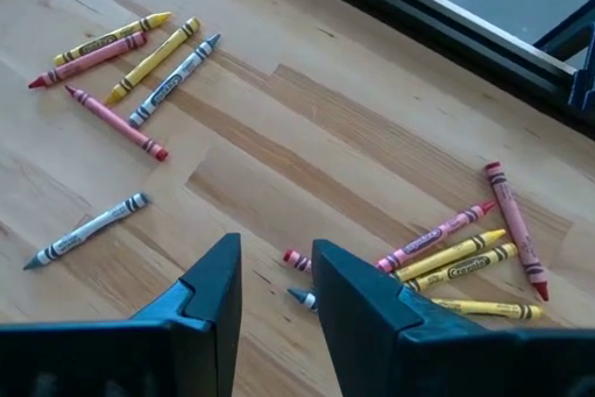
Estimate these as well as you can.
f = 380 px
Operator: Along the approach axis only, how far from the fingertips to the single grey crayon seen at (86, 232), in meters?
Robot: 0.126 meters
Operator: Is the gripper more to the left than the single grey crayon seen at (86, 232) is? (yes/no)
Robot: no
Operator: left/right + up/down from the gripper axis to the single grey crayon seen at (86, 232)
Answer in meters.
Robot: left by 0.118 meters and down by 0.059 meters
